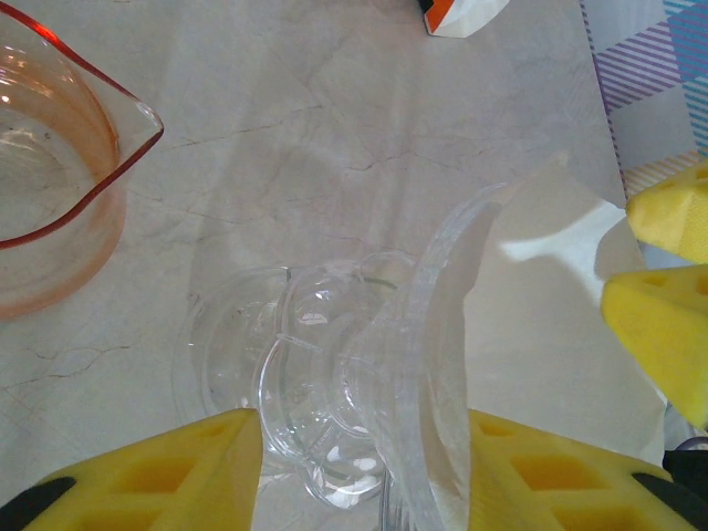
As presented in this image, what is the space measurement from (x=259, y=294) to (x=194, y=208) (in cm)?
6.0

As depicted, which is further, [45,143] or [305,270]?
[305,270]

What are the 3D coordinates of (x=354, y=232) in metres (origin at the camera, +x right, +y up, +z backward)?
(0.005, 0.023, -0.298)

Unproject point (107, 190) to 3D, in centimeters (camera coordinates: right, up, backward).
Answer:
(-11.7, 3.7, -21.1)

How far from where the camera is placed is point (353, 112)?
0.313m

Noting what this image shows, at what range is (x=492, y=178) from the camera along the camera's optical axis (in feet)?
1.330

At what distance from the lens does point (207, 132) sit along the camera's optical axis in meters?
0.246

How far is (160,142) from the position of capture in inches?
9.02

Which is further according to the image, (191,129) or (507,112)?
(507,112)

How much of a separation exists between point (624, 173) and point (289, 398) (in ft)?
2.015

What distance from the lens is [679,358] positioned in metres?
0.105

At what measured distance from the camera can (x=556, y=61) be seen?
519 mm

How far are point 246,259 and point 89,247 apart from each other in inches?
3.10

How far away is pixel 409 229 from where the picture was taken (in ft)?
1.083

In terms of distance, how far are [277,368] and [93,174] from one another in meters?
0.138

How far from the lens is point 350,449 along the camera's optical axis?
25.5 centimetres

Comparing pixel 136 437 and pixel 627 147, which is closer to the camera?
pixel 136 437

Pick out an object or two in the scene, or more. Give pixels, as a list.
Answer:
- white paper coffee filter [553, 310]
- clear dripper [332, 376]
